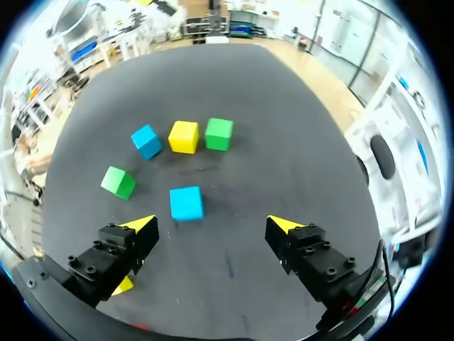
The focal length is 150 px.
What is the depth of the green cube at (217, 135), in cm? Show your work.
Physical size ≈ 3.9 cm
Edge pixels: (215, 149), (220, 119)
Size in the image = √((220 − 215)² + (149 − 119)²) = 30 px
Depth = focal length × physical size / size in the image = 150 × 3.9 / 30 = 19.5 cm
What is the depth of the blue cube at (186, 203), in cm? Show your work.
Physical size ≈ 3.3 cm
Edge pixels: (184, 187), (188, 220)
Size in the image = √((188 − 184)² + (220 − 187)²) = 33 px
Depth = focal length × physical size / size in the image = 150 × 3.3 / 33 = 15.0 cm
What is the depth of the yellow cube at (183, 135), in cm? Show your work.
Physical size ≈ 4.0 cm
Edge pixels: (181, 152), (185, 121)
Size in the image = √((185 − 181)² + (152 − 121)²) = 31 px
Depth = focal length × physical size / size in the image = 150 × 4.0 / 31 = 19.4 cm
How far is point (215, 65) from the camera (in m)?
0.320
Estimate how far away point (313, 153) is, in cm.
20.8
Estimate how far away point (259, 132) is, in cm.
22.1
